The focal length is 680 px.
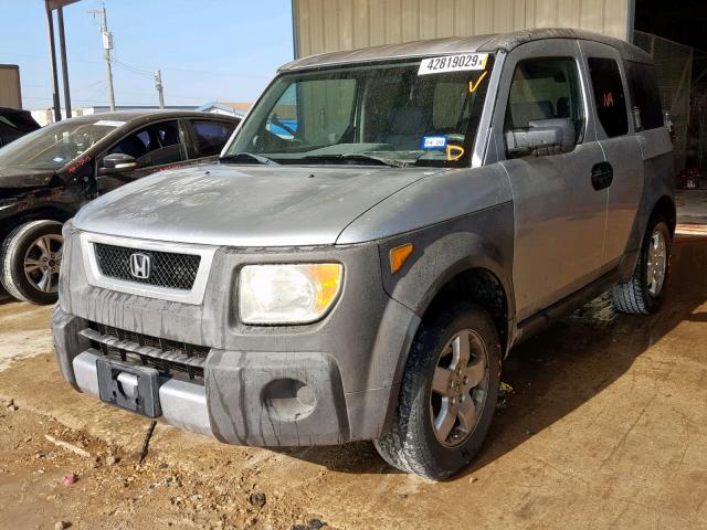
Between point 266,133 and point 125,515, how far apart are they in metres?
2.17

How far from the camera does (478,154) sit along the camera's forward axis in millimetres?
3107

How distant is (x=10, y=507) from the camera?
2.90 m

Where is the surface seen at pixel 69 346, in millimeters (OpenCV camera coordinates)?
(-1202, 343, 2889)

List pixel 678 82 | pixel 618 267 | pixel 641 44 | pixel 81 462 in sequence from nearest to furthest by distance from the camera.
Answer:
1. pixel 81 462
2. pixel 618 267
3. pixel 641 44
4. pixel 678 82

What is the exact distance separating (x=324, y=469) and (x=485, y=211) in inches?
53.6

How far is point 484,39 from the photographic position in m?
3.55

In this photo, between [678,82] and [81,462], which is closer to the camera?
[81,462]

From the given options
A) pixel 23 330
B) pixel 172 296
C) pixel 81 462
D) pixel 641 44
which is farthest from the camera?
pixel 641 44

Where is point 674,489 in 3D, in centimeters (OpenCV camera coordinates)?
(132, 93, 282)

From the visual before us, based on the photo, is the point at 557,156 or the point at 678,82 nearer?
the point at 557,156

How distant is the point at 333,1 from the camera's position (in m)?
9.58

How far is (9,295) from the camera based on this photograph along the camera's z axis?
6.64 meters

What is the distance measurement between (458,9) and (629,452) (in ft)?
22.2

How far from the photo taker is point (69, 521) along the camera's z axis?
9.10 ft

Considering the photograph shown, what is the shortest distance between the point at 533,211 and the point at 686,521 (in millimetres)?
1469

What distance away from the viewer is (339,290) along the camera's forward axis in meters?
2.38

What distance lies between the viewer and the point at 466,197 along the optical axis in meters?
2.88

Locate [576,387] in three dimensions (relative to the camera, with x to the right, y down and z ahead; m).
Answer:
(1.27, 0.69, 3.89)

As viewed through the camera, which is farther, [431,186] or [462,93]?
[462,93]

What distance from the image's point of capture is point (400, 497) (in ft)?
9.27

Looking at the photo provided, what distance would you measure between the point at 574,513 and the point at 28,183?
17.2ft

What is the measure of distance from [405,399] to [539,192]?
52.5 inches
